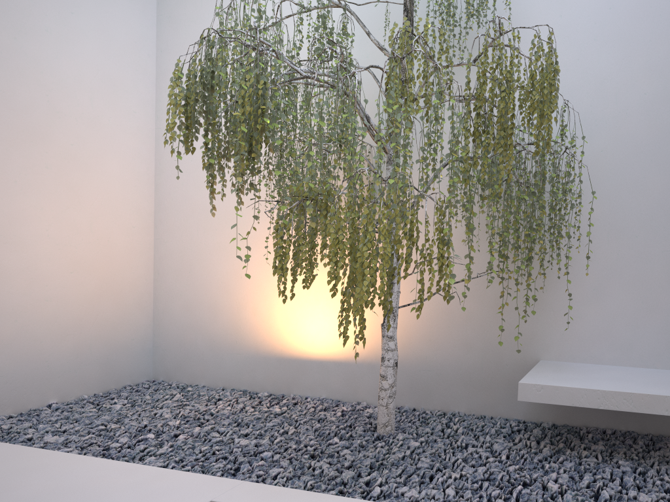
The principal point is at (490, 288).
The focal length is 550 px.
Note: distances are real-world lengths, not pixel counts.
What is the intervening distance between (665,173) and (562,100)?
81 cm

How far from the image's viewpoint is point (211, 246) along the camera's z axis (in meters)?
4.30

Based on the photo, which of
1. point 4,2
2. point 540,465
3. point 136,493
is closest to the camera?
point 136,493

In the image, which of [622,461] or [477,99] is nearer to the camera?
[477,99]

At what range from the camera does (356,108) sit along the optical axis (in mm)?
3021

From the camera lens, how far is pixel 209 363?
14.3ft

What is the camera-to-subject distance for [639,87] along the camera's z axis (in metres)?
3.40

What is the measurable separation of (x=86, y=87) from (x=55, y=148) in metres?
0.50

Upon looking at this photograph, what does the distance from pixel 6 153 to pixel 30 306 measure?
97 centimetres

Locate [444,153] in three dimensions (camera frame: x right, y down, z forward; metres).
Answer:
(-0.33, -0.92, 3.75)

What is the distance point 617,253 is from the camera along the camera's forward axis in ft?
11.4

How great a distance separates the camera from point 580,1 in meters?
3.47

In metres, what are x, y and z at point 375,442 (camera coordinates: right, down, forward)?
(-0.65, 0.90, 3.21)

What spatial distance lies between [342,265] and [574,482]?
61.0 inches

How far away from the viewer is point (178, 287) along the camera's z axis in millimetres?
4398

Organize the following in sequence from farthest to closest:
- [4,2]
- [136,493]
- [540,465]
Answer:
[4,2]
[540,465]
[136,493]

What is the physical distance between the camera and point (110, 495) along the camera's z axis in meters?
2.35

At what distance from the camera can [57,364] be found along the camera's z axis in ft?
12.3

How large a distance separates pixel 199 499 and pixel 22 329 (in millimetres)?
2246

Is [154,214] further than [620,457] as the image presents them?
Yes

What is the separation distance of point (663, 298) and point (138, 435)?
3215 millimetres

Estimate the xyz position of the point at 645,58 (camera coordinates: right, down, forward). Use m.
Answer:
(0.93, -1.41, 3.38)

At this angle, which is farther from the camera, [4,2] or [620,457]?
[4,2]
